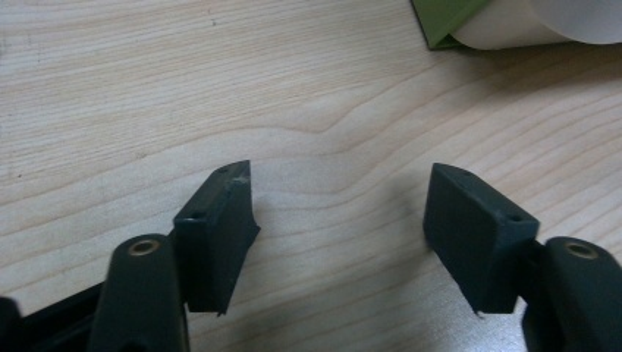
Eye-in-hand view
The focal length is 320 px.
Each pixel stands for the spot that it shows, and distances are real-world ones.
1. Please compute the straight-line distance between the spot at (550, 134) and the spot at (496, 261).
About 87mm.
2. distance camera the spot at (603, 185)
About 115mm.
3. Say the depth of the spot at (43, 236).
About 107mm.
4. Out of the spot at (74, 216) and the spot at (496, 261), which is closer in?
The spot at (496, 261).
5. camera distance: the spot at (489, 266) less than the spot at (550, 134)? (yes/no)
Yes.
